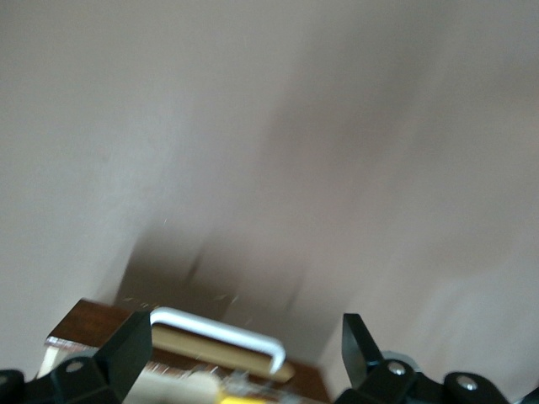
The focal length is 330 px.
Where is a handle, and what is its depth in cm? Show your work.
Position in the image: (223, 331)
Edge pixels: (156, 309), (284, 361)
Size in the image = √((284 − 156)² + (361 − 309)²) = 138 px
Real size ≈ 16.1 cm
Depth = focal length × real size ÷ size in the image = 330 × 16.1 ÷ 138 = 38.5 cm
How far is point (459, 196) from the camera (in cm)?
53.3
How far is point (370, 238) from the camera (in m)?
0.53
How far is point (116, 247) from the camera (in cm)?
48.0
